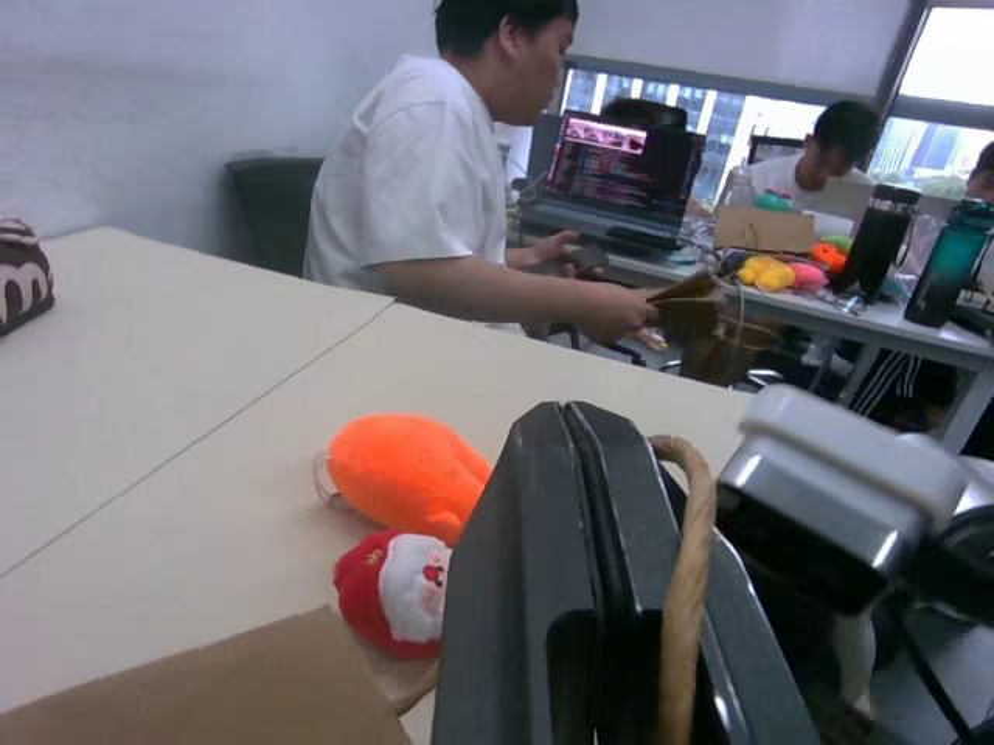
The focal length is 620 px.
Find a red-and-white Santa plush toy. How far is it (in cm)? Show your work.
Pixel: (392, 581)
Edge pixels: (382, 648), (396, 533)
Size in the image = √((396 - 382)² + (648 - 533)²) = 116 px
Real size ≈ 5.0 cm
Distance = focal length × real size / size in the image = 620 × 5.0 / 116 = 26.7 cm
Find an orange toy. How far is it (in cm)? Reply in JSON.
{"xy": [401, 469], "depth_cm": 33.5}
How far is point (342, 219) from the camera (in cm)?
90.1
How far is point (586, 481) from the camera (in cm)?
6.9
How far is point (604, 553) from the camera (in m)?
0.061
